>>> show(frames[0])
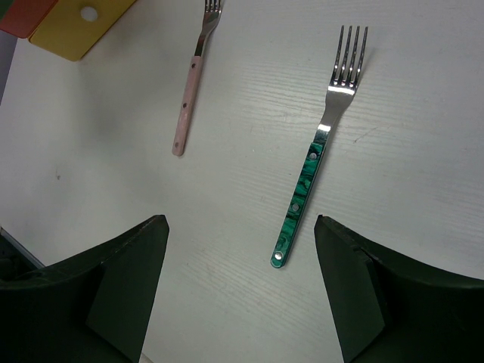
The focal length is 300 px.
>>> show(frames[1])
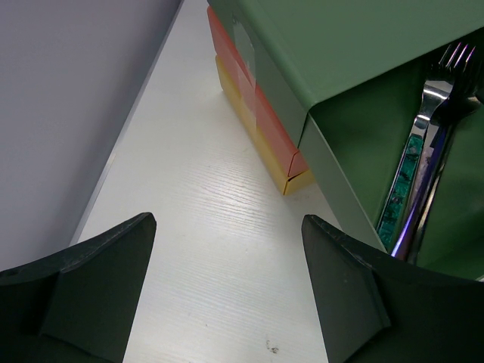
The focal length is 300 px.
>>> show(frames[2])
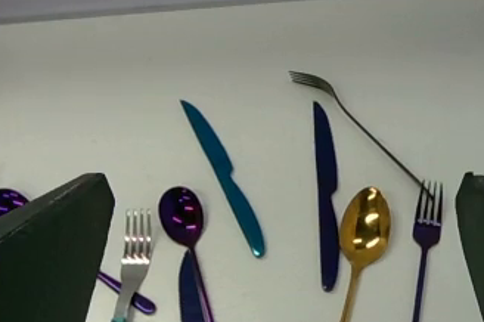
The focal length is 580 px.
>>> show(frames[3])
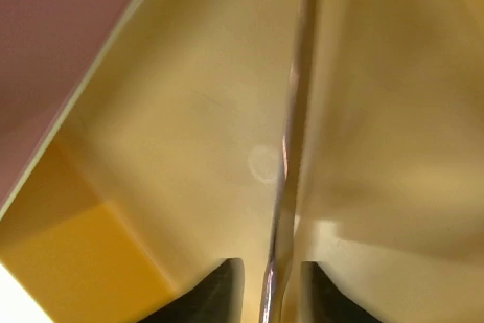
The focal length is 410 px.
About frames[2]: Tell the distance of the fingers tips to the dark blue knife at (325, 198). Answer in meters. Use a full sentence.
The Euclidean distance from the gripper fingertips to the dark blue knife at (325, 198) is 0.396 m.
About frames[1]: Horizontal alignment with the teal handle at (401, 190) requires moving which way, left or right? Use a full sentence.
To reach the teal handle at (401, 190), the hand has to go right.
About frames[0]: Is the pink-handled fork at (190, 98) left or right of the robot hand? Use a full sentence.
The pink-handled fork at (190, 98) lies to the gripper's left.
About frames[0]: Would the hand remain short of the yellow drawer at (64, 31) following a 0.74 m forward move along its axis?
no
